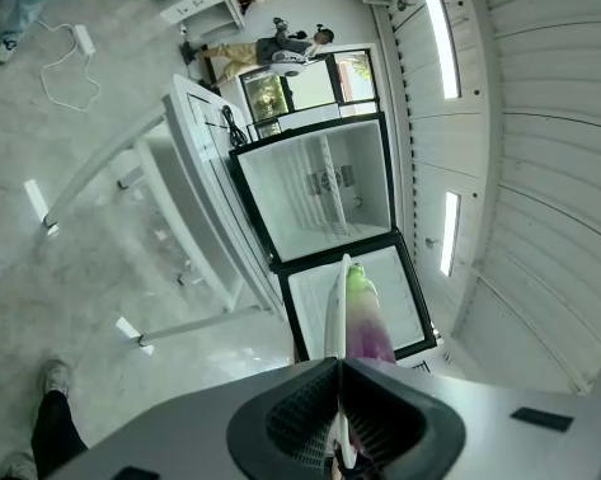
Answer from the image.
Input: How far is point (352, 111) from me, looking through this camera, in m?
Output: Approximately 3.044 m
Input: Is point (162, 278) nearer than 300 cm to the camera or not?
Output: Yes
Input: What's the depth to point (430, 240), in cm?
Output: Approximately 257.2 cm
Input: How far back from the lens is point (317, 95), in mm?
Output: Approximately 2987 mm
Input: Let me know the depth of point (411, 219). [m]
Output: Approximately 3.608 m
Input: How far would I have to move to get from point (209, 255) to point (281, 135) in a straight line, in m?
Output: Approximately 0.487 m
